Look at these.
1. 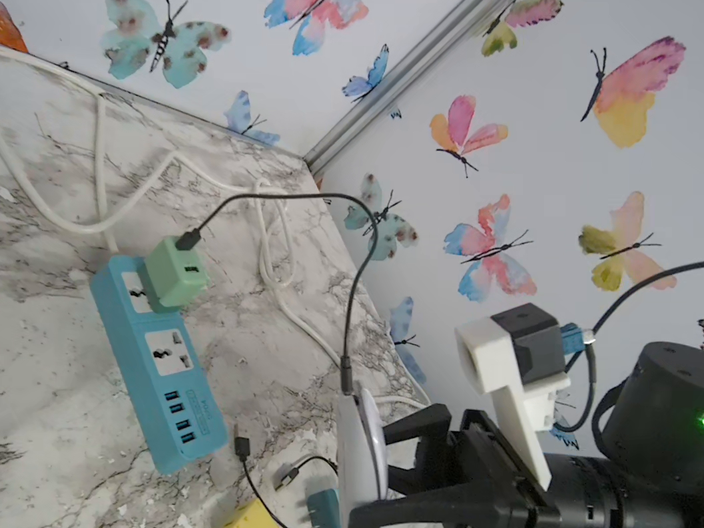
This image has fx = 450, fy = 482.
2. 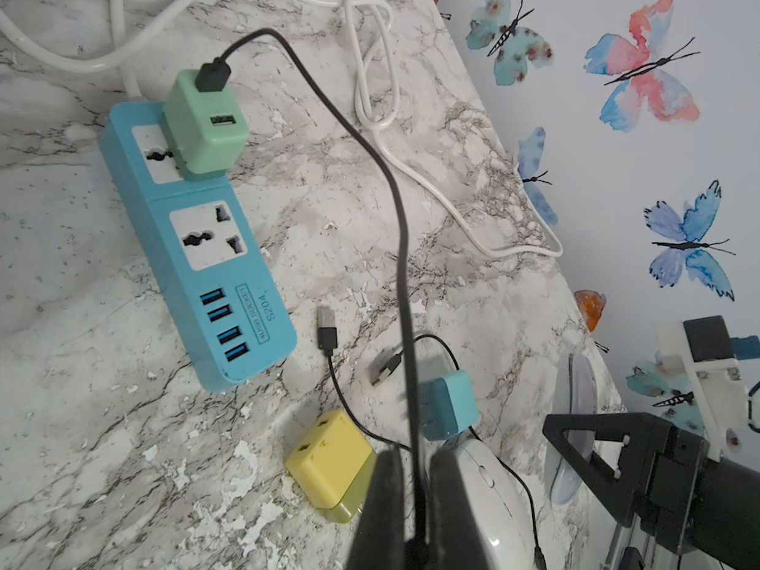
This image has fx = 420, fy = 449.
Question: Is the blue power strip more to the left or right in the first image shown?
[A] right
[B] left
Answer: B

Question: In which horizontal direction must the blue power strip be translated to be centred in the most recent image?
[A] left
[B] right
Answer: B

